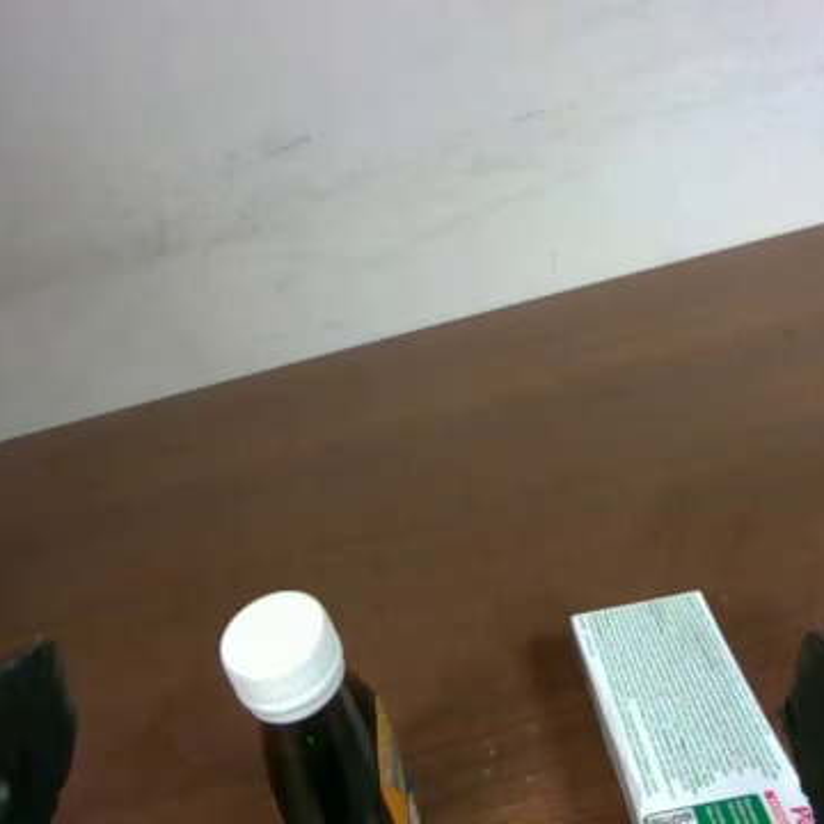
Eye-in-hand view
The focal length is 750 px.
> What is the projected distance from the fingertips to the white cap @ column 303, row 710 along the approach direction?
55 millimetres.
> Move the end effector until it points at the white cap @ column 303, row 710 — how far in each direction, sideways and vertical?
Left by 31 millimetres, down by 67 millimetres.
